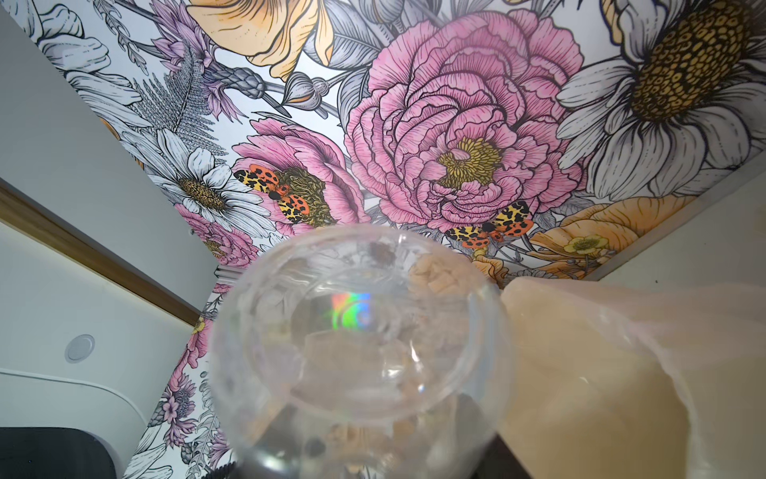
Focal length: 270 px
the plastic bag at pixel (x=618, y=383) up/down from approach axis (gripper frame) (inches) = down 5.6
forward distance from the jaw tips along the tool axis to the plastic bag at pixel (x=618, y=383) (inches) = 4.9
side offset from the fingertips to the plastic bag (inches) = right 9.5
